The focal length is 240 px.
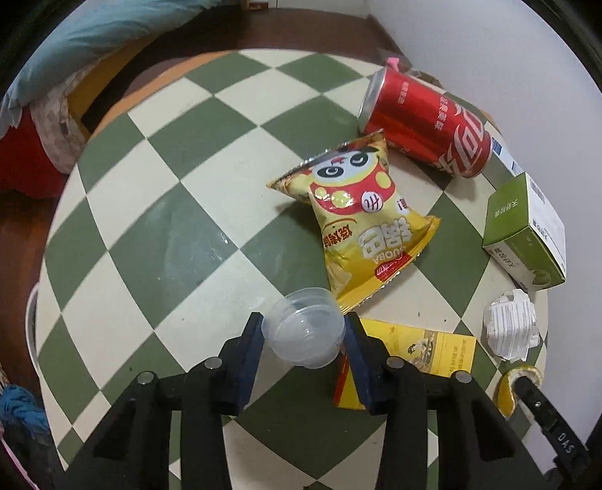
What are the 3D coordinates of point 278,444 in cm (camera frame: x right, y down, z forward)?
(-1.5, 12.5, 10.8)

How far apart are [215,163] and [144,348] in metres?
0.144

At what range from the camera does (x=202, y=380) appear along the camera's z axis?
0.064 m

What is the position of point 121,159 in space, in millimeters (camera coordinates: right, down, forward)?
(-166, -82, 161)

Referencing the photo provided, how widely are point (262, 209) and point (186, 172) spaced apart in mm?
71

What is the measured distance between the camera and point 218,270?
14.1 cm

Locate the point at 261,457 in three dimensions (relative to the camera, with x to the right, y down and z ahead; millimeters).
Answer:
(-26, 136, 104)

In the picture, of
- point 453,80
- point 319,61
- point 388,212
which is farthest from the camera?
point 453,80

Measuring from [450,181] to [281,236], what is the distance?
168 millimetres

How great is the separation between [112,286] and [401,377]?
0.183 meters

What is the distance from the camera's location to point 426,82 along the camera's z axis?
0.248 metres

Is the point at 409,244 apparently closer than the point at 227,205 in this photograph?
Yes

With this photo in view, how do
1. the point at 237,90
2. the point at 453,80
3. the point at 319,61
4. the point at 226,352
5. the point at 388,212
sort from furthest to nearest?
the point at 453,80 → the point at 319,61 → the point at 237,90 → the point at 388,212 → the point at 226,352

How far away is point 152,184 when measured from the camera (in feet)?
0.511

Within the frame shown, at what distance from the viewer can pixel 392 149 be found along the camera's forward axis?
0.616ft

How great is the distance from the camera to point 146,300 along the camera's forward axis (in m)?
0.129

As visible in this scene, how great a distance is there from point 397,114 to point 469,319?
0.166 m

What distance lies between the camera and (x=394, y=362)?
72 mm

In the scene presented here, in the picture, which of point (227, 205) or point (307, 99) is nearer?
point (227, 205)

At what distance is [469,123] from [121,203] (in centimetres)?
28.3

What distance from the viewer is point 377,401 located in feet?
0.195

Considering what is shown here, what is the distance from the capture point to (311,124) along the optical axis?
0.613 feet

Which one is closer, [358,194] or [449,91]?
[358,194]
